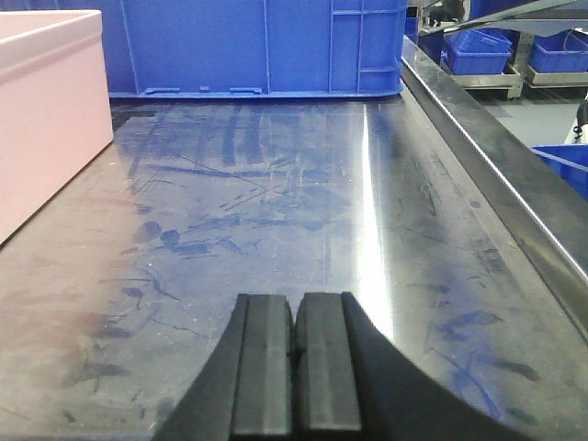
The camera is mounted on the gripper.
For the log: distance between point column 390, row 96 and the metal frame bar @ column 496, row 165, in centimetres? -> 22.8 cm
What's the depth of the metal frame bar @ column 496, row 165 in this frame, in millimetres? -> 315 mm
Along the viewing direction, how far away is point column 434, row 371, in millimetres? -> 189 mm
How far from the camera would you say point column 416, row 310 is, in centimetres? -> 22.0 cm
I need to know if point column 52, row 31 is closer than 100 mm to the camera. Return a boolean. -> false
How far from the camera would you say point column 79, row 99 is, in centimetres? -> 34.5 cm
